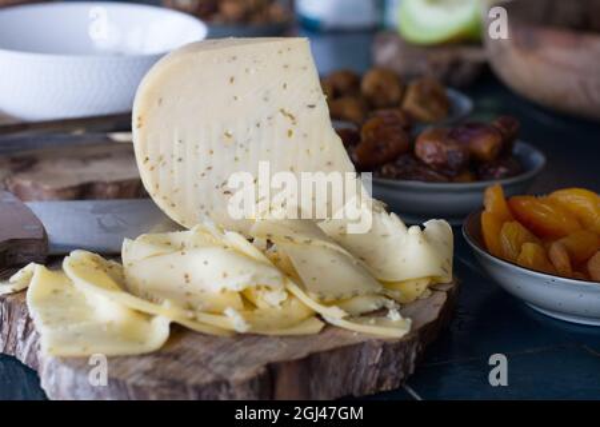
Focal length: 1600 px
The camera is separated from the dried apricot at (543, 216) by 87 cm.
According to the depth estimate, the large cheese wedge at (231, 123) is 86 cm from the camera.
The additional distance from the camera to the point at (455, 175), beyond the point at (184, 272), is 18 cm.
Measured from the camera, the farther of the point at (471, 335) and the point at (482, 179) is the point at (482, 179).
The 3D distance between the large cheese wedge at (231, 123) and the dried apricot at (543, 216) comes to 18 cm.
